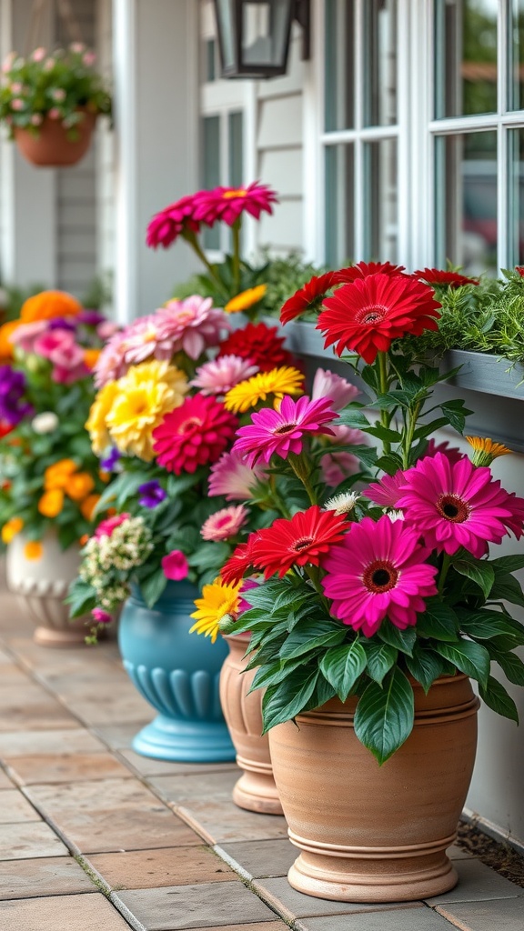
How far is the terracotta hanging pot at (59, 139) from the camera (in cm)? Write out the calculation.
Edge pixels: (13, 136), (95, 125)
Physical span ≈ 31.5 cm
Span in pixels = √((95 - 13)² + (136 - 125)²) = 83 px
Focal length ≈ 1350 px
Distance = focal length · physical span / span in pixels = 1350 · 31.5 / 83 = 512.3 cm
